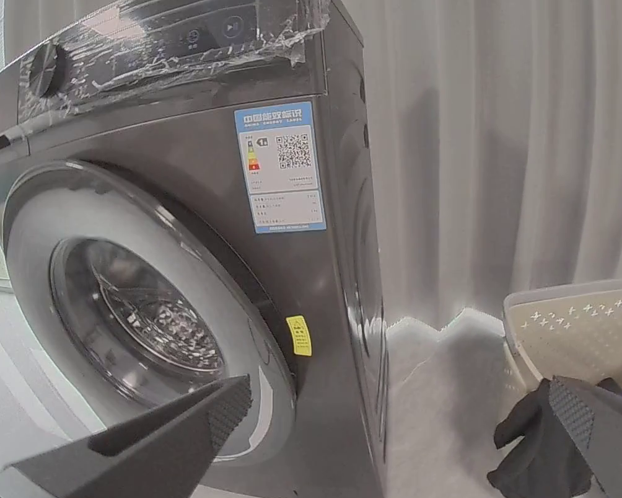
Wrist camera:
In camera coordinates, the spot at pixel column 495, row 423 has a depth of 63.3 cm.
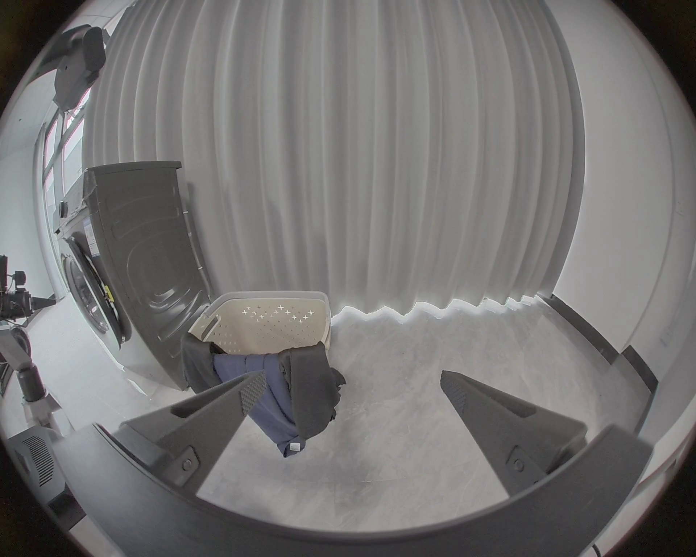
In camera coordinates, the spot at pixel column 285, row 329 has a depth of 65.1 cm.
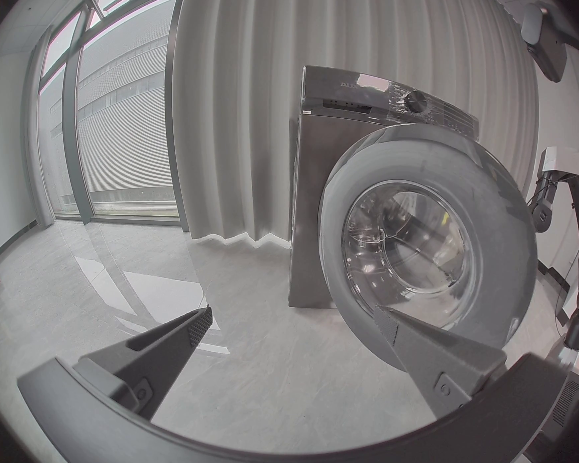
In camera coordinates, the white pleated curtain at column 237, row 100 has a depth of 75.2 cm.
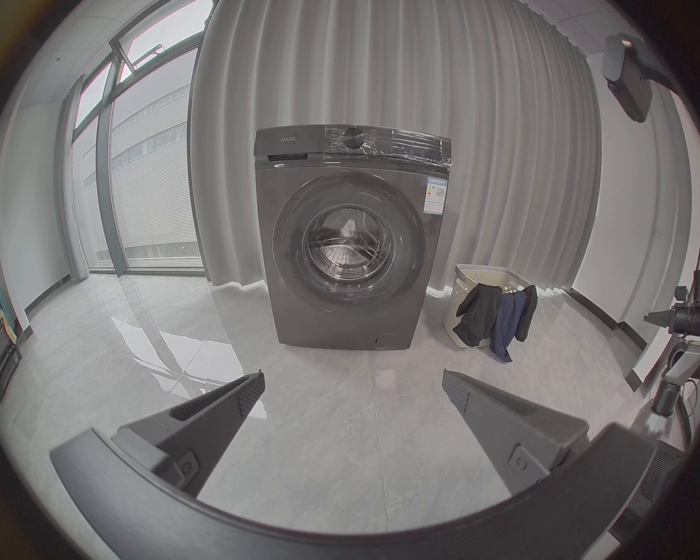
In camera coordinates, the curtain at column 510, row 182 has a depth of 94.4 cm.
